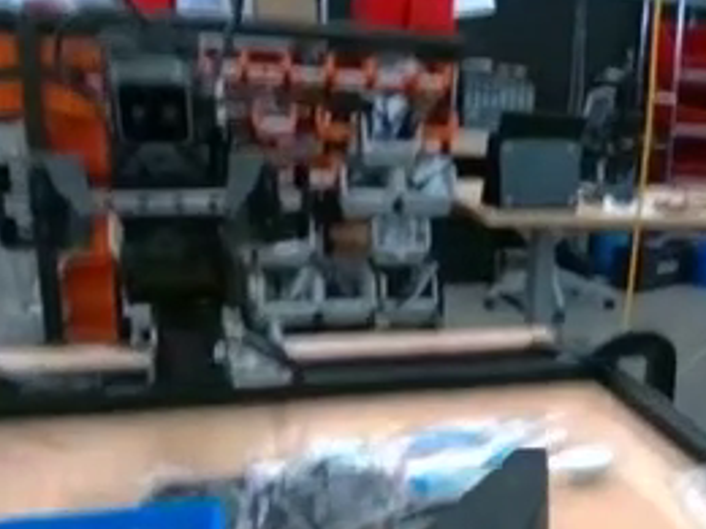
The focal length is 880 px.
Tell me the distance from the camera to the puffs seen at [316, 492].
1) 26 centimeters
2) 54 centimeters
2)

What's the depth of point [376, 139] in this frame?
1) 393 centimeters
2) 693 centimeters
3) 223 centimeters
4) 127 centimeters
3)

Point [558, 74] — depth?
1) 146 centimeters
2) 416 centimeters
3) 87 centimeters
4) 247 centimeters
2)

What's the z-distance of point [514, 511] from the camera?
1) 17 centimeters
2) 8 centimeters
2)

